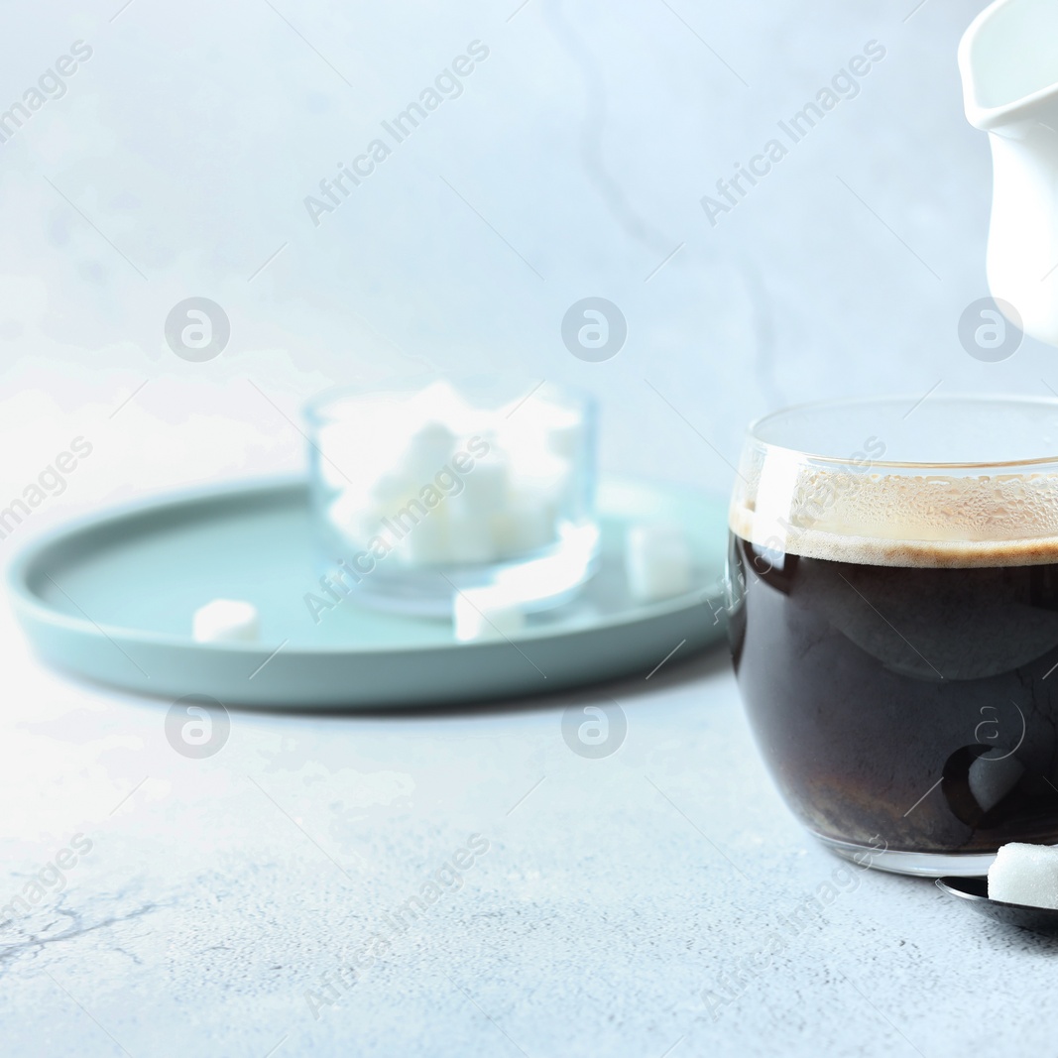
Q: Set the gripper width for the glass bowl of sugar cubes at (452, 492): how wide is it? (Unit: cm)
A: around 7.5 cm
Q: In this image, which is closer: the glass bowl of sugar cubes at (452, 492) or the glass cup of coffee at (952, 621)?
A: the glass cup of coffee
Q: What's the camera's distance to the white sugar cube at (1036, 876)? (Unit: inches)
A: around 16.6 in
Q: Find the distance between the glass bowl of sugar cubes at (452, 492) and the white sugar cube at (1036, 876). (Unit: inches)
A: around 9.1 in
